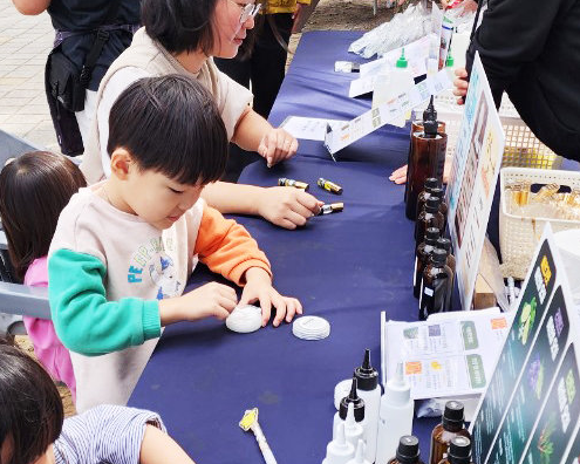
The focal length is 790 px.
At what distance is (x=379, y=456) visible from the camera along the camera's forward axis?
1.30 meters

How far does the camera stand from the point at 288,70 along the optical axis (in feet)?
12.6

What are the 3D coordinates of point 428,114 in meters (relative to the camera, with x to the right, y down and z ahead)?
(0.39, -0.34, 2.26)

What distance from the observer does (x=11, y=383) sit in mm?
1142

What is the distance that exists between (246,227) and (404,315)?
0.61m

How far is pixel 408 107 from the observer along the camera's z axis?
2.48m

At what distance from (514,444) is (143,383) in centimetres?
81

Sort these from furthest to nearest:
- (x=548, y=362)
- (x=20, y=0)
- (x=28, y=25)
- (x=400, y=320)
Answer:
(x=28, y=25), (x=20, y=0), (x=400, y=320), (x=548, y=362)

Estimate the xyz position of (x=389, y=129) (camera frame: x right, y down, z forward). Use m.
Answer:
(0.39, -0.40, 3.09)

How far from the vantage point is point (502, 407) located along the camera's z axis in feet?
3.65

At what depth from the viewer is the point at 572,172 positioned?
6.46 ft

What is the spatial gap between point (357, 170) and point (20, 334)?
135 centimetres

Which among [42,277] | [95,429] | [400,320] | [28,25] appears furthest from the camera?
[28,25]

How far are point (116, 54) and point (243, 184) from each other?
97cm

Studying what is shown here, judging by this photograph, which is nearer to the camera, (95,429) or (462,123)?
(95,429)

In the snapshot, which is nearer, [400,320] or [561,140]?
[400,320]

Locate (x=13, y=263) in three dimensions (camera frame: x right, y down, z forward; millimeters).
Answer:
(-811, 90, 2302)

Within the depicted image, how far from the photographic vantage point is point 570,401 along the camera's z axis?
813 millimetres

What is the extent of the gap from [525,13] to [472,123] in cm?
45

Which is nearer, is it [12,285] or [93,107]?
[12,285]

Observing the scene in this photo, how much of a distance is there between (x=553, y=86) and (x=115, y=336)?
4.42ft

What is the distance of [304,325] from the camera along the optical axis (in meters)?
1.73

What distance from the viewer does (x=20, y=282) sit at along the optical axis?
7.86 feet
